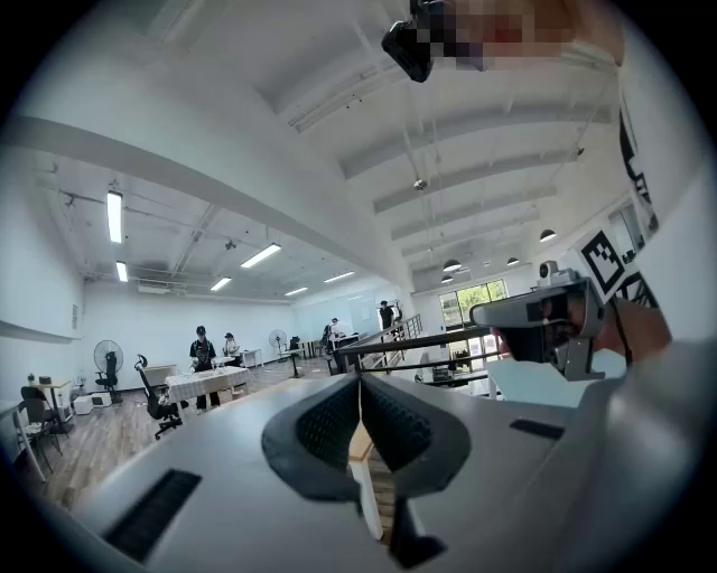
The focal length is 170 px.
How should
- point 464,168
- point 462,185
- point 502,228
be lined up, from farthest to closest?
point 502,228 → point 462,185 → point 464,168

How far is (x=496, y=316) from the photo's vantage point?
0.158 metres

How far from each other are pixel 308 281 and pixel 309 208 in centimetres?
666.9

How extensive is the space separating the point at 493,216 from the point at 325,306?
740.9cm

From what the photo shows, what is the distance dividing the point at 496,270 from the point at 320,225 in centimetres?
743.5

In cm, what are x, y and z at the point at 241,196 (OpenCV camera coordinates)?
(-80.9, -64.4, 95.2)

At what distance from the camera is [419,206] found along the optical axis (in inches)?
165.69

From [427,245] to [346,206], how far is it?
462.7cm

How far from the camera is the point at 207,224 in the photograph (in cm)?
262.6

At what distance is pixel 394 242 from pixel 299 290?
179.16 inches

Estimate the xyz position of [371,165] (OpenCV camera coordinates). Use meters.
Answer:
(0.219, -2.070, 2.449)

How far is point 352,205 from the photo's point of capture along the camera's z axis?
108.94 inches

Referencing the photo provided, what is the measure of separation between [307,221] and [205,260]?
4.847m

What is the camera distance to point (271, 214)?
122.9 cm

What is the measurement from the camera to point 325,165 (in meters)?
2.121

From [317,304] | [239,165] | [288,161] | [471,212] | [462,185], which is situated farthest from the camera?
[317,304]

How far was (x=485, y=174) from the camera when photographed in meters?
2.909

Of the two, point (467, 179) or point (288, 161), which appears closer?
point (288, 161)

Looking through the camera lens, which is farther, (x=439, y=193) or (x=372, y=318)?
(x=372, y=318)

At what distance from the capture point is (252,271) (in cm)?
583.8

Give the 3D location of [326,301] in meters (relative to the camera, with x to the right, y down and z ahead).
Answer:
(-1.392, 0.562, 7.350)

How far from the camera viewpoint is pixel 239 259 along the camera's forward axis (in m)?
4.721

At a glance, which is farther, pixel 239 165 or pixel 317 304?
pixel 317 304
